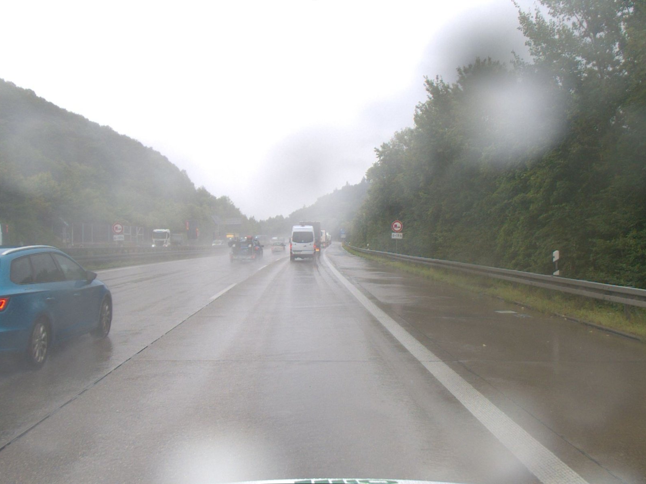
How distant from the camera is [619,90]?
19.1m

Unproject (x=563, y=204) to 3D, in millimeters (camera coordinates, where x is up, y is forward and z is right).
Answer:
(1264, 22989, 8423)

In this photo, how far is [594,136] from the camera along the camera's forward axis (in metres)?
22.0

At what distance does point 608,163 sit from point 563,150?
3.46 metres

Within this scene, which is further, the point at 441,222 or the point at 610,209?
the point at 441,222

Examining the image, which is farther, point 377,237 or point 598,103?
point 377,237

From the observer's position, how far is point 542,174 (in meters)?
24.6

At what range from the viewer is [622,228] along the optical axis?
1978 centimetres

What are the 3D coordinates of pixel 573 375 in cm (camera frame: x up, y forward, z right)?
(-144, 746, 284)

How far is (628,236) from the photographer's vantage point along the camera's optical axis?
19.3 metres

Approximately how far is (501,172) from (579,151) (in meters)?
8.20

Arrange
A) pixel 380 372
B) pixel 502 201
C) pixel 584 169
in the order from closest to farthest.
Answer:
pixel 380 372 → pixel 584 169 → pixel 502 201

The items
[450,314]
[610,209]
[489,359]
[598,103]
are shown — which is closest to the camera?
[489,359]

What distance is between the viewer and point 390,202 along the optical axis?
146ft

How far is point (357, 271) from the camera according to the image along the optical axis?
1758 inches

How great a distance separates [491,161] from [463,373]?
25151 millimetres

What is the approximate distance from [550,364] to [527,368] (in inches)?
14.0

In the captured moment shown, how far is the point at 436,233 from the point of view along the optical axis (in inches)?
1857

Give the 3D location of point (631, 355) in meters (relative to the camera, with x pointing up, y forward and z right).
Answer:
(-1.46, 8.85, 4.15)

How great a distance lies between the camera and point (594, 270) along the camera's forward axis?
21.2 m

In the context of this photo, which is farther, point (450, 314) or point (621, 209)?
point (450, 314)

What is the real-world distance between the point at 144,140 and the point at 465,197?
21.8 metres

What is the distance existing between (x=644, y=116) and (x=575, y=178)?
7361 mm
